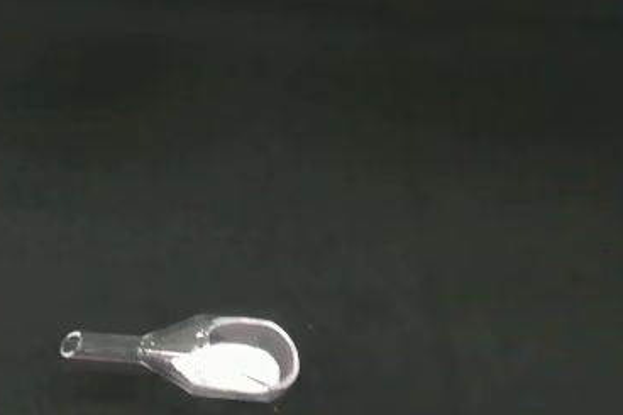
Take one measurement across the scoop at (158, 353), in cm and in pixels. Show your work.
Actual span ≈ 10.8 cm
Edge pixels: (60, 347), (298, 362)
Span in the image = √((298 − 60)² + (362 − 347)²) = 238 px
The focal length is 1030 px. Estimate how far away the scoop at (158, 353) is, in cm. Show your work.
Distance from the camera = focal length × actual span / span in the image = 1030 × 10.8 / 238 = 46.7 cm
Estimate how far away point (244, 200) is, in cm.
53.9
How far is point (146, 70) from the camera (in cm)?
59.1
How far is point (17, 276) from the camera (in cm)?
49.2
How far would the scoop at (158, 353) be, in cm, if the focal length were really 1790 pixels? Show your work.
Distance from the camera = focal length × actual span / span in the image = 1790 × 10.8 / 238 = 81.2 cm
